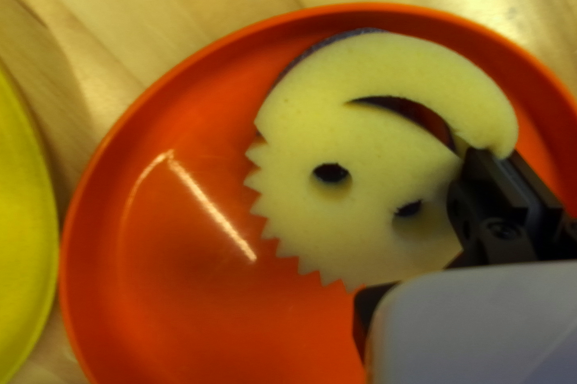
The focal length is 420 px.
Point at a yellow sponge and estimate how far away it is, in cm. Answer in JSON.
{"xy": [354, 210], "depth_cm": 16.0}
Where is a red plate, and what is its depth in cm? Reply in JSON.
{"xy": [192, 309], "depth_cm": 21.0}
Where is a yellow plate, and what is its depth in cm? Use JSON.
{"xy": [0, 212], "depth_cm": 17.9}
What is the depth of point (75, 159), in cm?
17.9
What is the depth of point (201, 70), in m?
0.16
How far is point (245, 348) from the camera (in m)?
0.22
